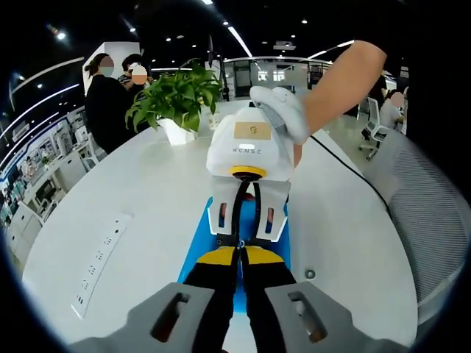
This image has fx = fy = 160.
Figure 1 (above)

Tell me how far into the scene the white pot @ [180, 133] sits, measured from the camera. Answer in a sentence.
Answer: From where the picture was taken, the white pot @ [180, 133] is about 584 millimetres away.
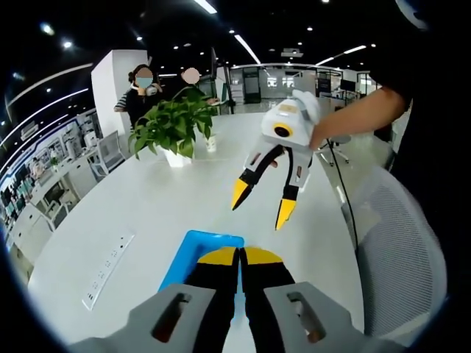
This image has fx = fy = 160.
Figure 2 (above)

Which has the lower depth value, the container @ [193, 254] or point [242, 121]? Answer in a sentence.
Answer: Comparing the container @ [193, 254] and point [242, 121], the smaller distance from the camera belongs to the container @ [193, 254].
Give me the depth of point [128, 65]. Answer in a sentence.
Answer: The estimated depth of point [128, 65] from the camera is 1945 millimetres.
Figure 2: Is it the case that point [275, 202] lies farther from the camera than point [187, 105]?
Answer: No
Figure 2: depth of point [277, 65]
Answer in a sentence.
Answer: The scene depth at point [277, 65] is 4611 millimetres.
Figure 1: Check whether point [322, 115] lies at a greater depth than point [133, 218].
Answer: No
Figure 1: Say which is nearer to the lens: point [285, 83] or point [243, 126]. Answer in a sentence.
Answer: Point [285, 83] and point [243, 126] differ in depth, and the closer of them is point [243, 126].
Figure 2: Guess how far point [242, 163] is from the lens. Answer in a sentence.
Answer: In camera coordinates, point [242, 163] has a depth of 642 millimetres.
